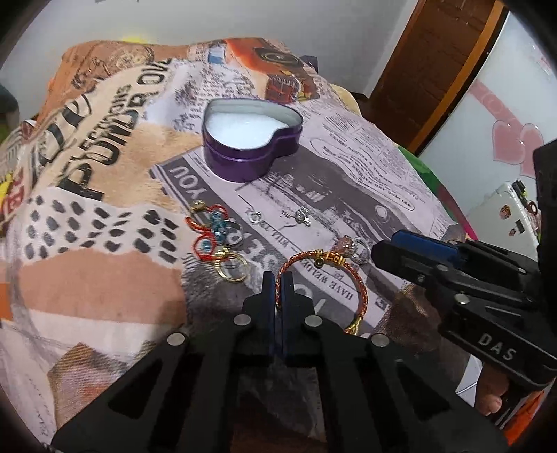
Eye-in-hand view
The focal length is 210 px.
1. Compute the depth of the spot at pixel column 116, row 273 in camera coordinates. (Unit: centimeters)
8.2 cm
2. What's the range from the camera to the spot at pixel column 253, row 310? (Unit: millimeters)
87 mm
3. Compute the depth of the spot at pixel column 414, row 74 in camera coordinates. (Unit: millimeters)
1205 mm
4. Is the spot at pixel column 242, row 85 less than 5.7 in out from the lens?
no
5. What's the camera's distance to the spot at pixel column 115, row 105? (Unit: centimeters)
18.2 cm
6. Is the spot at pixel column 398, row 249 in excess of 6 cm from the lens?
yes
